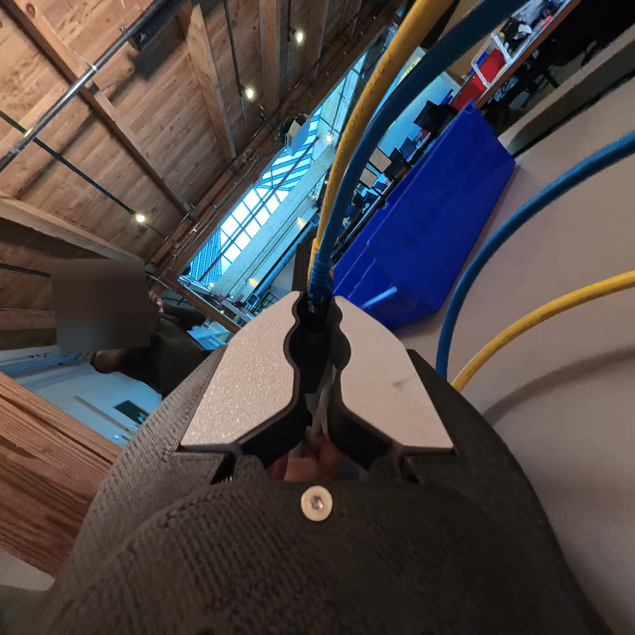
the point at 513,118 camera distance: 204 cm
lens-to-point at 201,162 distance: 453 cm
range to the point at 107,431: 351 cm
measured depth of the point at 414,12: 6 cm
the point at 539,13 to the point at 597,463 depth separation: 124 cm
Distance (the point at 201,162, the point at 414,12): 552 cm
